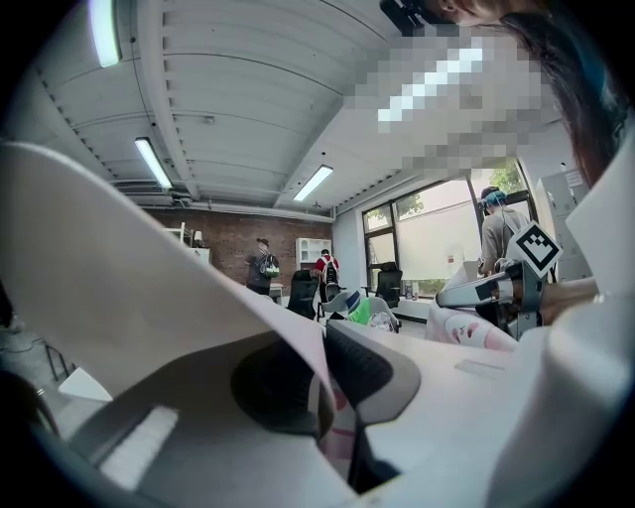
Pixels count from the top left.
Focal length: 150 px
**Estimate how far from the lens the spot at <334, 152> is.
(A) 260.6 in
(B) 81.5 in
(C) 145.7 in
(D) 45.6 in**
B

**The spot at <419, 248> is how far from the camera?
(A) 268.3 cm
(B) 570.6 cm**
A

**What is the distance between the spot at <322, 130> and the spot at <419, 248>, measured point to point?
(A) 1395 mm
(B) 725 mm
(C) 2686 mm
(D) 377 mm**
C

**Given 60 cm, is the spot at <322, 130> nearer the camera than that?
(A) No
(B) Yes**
A

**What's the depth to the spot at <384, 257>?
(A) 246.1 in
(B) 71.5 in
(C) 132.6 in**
C

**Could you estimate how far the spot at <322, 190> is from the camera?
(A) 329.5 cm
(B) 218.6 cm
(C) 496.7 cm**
A

